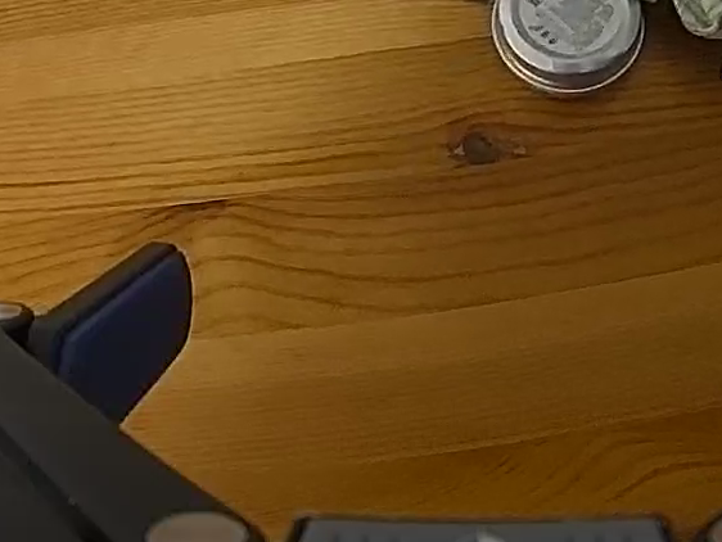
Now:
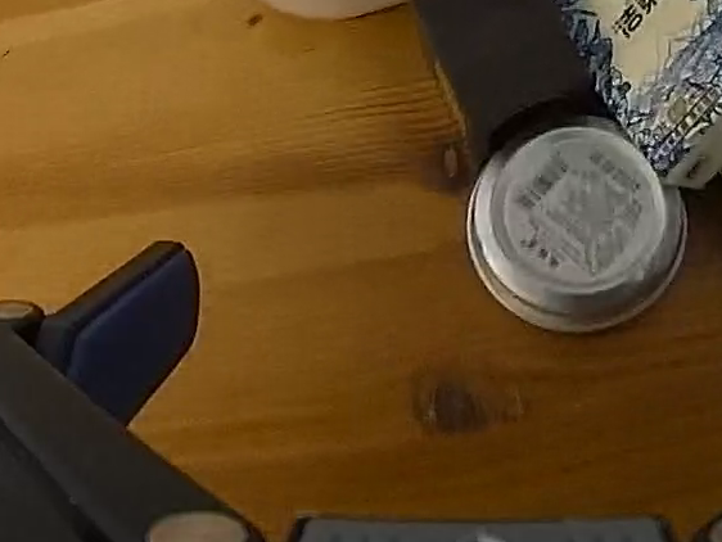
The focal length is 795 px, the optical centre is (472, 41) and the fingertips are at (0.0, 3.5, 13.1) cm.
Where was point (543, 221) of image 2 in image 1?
[545, 13]
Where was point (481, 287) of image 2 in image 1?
[498, 60]
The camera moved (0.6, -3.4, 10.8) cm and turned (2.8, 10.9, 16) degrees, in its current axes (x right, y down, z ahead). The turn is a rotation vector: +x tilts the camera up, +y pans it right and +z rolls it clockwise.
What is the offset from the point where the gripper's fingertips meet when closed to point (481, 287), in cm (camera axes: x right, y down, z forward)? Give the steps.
In image 1: (498, 60)
Lens distortion: small
Without the rotation = (498, 60) rotated by (-2.8, -10.9, -16) degrees = (357, 112)
Disparity in y = 112 − 287 = -175 px
Pixels from centre = 112 − 41 = 71 px
Depth = (focal length × move down − pixels from centre × move ahead) ÷ disparity = (795 × (-3.4) − 71 × 10.8) ÷ (-175) = (-2703 − 766.8) ÷ (-175) = -3469.8 ÷ (-175) = 19.8 cm
Right of the camera ≈ 0.2 cm
Down from the camera ≈ 6.3 cm
From the fingertips = (right, down, depth) − fingertips = (0.2, 6.3, 19.8) − (0.0, 3.5, 13.1) = (0.2, 2.8, 6.7) cm
Between the fingers? no
